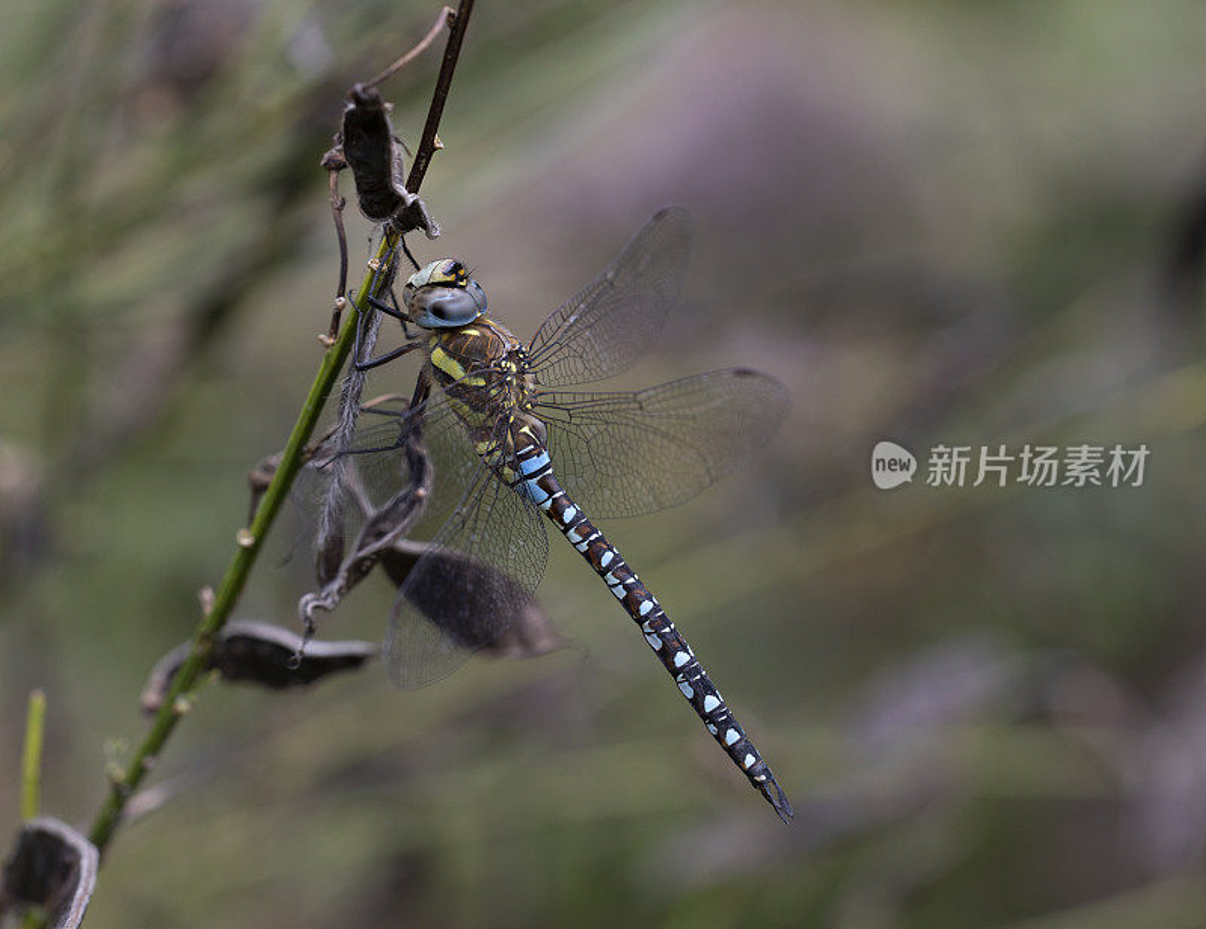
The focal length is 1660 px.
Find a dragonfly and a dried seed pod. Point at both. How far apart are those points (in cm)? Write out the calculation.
Dragonfly: at (557, 460), depth: about 19.6 cm
Dried seed pod: at (261, 659), depth: about 14.0 cm
Gap in the image plane: about 2.9 cm
Depth gap = 19.6 - 14.0 = 5.6 cm
Total distance = sqrt(gap in the image plane^2 + depth gap^2) = sqrt(2.9^2 + 5.6^2) = 6.3 cm
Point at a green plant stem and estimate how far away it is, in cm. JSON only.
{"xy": [234, 572], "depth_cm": 13.4}
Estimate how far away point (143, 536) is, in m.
0.271
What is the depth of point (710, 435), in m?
0.203
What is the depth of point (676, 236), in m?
0.196
